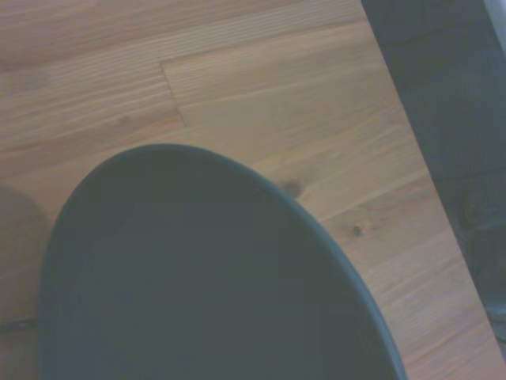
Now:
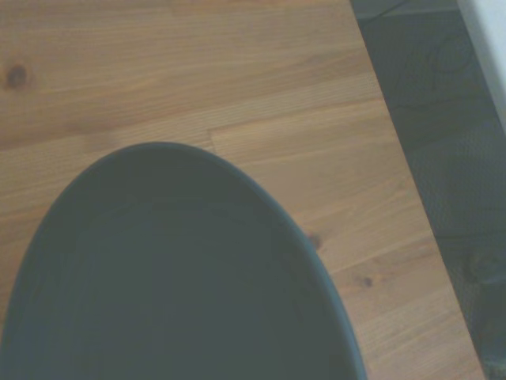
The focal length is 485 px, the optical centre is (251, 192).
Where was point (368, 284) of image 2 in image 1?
[357, 234]
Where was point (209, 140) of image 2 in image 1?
[162, 75]
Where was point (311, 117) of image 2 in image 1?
[283, 44]
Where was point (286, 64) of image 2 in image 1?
out of view
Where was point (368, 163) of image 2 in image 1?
[353, 96]
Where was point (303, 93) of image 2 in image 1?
[273, 16]
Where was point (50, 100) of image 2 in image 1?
out of view
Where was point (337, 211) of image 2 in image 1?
[319, 153]
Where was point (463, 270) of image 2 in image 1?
[458, 217]
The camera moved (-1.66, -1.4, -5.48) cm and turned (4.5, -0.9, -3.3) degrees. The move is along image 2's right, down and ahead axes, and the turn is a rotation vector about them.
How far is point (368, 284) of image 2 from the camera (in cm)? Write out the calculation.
Same point in image 1: (357, 234)
Lens distortion: small
With the camera's turn undone = (357, 234) rotated by (-4.5, 0.9, 3.3) degrees = (362, 279)
Shift in x = 362 − 368 = -6 px, too small to triangulate
Depth ≈ 40.5 cm
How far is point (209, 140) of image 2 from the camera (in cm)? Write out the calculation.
Same point in image 1: (162, 75)
Lens distortion: small
With the camera's turn undone = (162, 75) rotated by (-4.5, 0.9, 3.3) degrees = (177, 110)
Shift in x = 177 − 209 = -32 px
Pixels from centre = 177 − 251 = -74 px
Depth = (focal length × move right − pixels from centre × move ahead) ÷ shift = (485 × (-1.66) − (-74) × (-5.48)) ÷ (-32) = (-805.1 − 405.52) ÷ (-32) = -1210.62 ÷ (-32) = 37.8 cm
